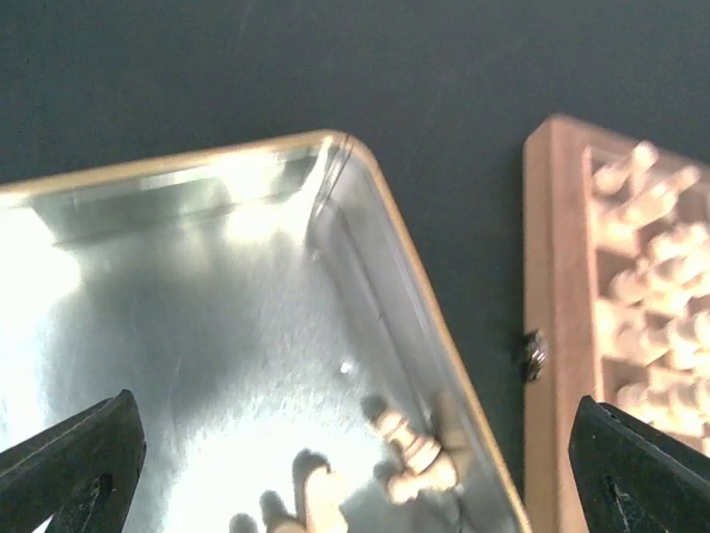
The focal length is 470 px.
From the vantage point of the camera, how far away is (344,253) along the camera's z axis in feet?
0.770

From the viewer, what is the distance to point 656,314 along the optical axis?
25.0cm

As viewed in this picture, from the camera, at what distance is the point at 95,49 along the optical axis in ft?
0.779

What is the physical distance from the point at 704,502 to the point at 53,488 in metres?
0.090

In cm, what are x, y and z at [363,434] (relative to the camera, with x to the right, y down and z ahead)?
(0.4, 7.5, 20.8)

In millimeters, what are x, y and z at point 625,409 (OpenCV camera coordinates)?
(127, 67, 218)

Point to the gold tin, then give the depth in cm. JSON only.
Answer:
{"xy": [415, 281], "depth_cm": 18.7}

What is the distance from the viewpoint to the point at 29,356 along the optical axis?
0.599 ft

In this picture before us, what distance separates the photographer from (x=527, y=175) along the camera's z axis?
28.5 centimetres

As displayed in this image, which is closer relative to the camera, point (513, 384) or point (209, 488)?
point (209, 488)

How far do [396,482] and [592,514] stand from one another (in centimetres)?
12.5

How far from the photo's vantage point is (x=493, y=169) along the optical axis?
28.5 cm

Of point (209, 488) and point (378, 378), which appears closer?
point (209, 488)

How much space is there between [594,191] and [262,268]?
0.193 m

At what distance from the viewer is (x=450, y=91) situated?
0.975 ft

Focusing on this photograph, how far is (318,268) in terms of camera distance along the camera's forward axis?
0.750ft

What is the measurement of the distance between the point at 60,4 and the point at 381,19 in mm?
183

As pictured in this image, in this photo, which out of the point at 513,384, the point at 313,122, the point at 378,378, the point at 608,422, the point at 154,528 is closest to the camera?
the point at 608,422
